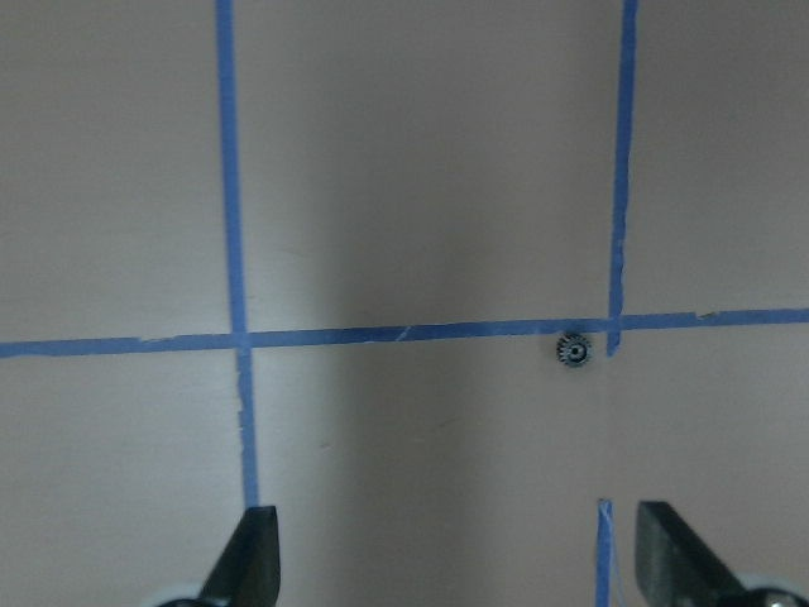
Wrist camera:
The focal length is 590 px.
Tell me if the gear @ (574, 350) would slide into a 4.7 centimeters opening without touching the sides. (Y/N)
Y
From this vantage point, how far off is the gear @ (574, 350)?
The distance between the lens and the gear @ (574, 350) is 387 millimeters.
